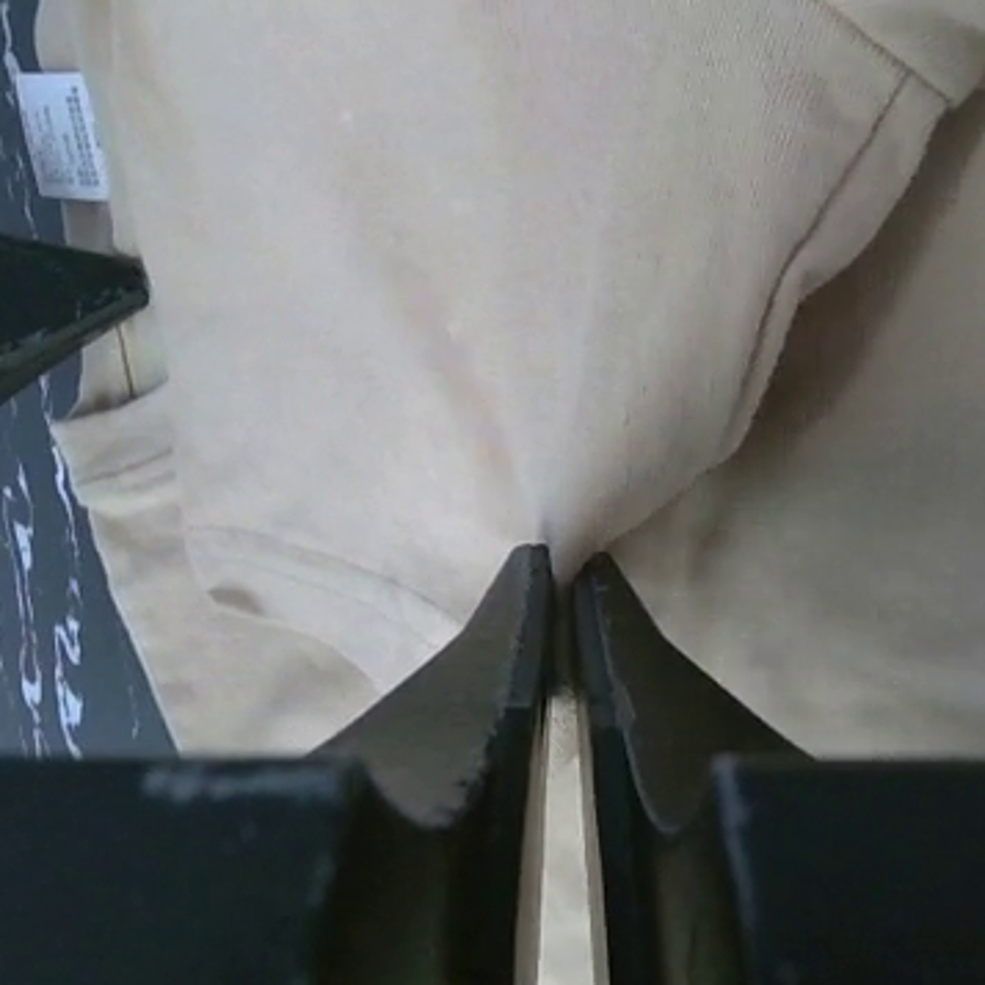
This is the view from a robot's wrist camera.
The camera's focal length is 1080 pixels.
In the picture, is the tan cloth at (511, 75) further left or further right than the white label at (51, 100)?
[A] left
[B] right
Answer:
[B]
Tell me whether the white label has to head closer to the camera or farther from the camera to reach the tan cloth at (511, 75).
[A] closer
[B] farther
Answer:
[A]
